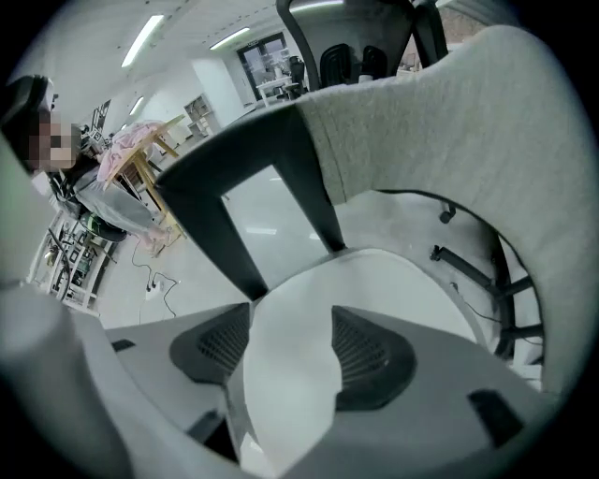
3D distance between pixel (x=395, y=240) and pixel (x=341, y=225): 300 mm
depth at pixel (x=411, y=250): 583 mm
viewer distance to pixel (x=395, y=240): 631 mm
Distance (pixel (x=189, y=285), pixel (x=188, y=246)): 354 mm
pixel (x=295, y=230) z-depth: 835 mm
